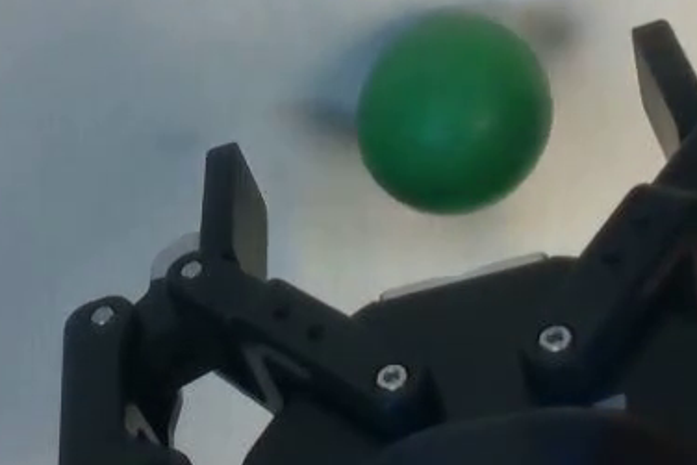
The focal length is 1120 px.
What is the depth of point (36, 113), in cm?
27.4
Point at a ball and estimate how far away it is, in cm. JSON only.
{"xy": [455, 113], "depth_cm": 23.3}
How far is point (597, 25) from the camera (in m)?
0.260
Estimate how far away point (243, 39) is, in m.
0.261
